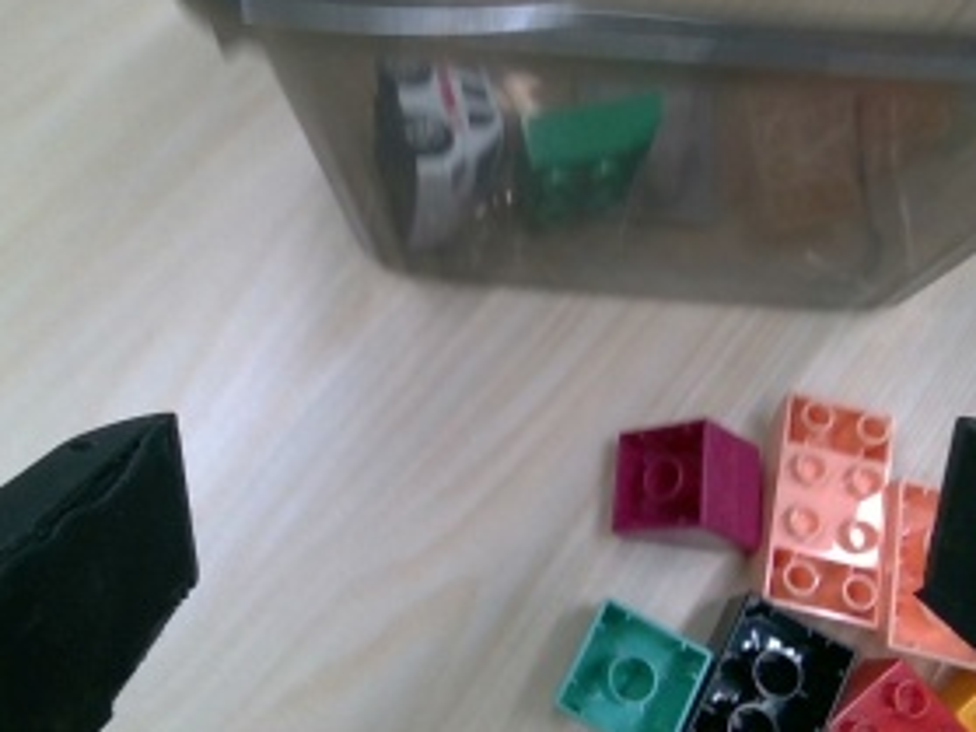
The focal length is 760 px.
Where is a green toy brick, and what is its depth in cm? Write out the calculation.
Pixel: (631, 684)
Opposite edges: (578, 653), (691, 710)
Span in pixels = sqrt((691 - 578)^2 + (710 - 653)^2) = 127 px
Actual span ≈ 3.2 cm
Distance = focal length * actual span / span in pixels = 760 * 3.2 / 127 = 19.1 cm
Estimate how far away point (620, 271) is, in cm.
24.0
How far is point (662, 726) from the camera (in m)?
0.196
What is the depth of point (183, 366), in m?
0.254
